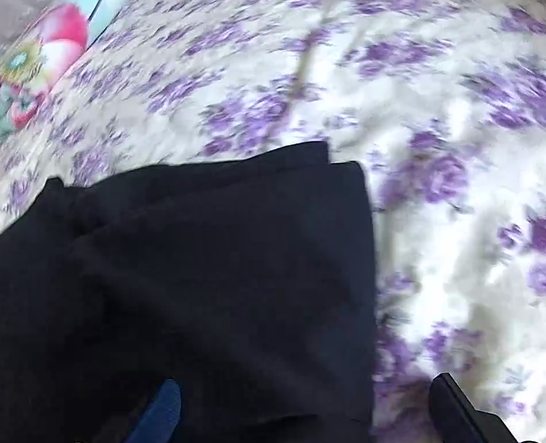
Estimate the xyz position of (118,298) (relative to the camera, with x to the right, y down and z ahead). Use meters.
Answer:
(-0.065, 0.030, 0.137)

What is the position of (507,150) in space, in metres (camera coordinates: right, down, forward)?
(0.102, -0.036, 0.132)

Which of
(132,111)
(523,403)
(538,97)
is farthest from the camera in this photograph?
(132,111)

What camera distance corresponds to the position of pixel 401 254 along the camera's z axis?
12.8cm

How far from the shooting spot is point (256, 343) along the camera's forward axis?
11.1 cm

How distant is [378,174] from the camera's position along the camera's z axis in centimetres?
15.1

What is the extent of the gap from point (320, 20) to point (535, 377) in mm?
274

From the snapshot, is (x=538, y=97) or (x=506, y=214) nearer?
(x=506, y=214)

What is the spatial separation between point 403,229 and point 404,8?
19.8 centimetres

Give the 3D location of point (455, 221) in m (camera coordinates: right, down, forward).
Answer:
(0.070, -0.002, 0.125)

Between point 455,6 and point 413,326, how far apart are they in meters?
0.241

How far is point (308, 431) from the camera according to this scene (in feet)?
0.315

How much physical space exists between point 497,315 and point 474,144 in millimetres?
79

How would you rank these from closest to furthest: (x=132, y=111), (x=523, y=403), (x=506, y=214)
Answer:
(x=523, y=403), (x=506, y=214), (x=132, y=111)

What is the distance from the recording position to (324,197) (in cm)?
13.4

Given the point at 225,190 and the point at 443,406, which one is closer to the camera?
the point at 443,406

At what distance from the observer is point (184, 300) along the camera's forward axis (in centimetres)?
12.6

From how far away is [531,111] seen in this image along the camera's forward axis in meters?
0.138

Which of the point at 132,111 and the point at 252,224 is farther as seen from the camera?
the point at 132,111

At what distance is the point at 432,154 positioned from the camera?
14.5 centimetres

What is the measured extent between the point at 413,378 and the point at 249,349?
56 mm

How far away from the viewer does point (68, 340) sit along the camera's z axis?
0.138 meters
